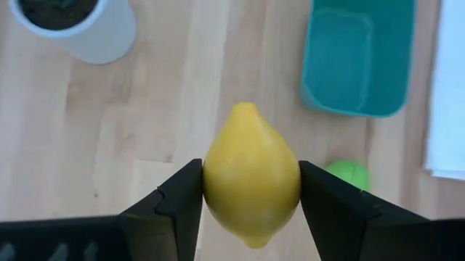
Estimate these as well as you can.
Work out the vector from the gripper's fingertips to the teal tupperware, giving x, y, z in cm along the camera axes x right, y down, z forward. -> (14.3, -9.4, 18.4)
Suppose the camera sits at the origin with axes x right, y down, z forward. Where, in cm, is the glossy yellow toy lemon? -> (0.6, 1.3, 8.8)
